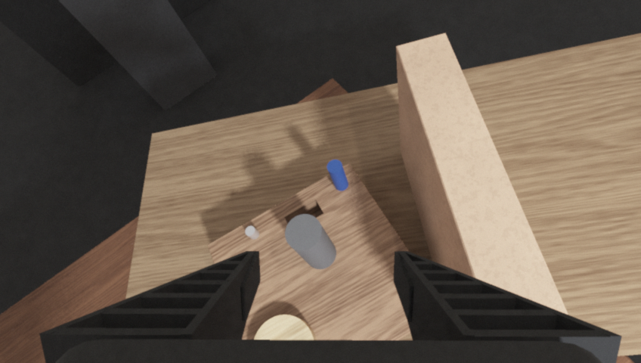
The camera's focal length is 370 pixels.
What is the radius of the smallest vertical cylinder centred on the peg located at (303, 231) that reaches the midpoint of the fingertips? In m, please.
0.074

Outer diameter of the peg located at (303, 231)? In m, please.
0.030

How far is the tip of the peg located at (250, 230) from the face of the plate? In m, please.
0.012

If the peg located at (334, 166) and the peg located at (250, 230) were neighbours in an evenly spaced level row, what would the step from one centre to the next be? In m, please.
0.101

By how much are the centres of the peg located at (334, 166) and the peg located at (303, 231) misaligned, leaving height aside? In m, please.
0.073

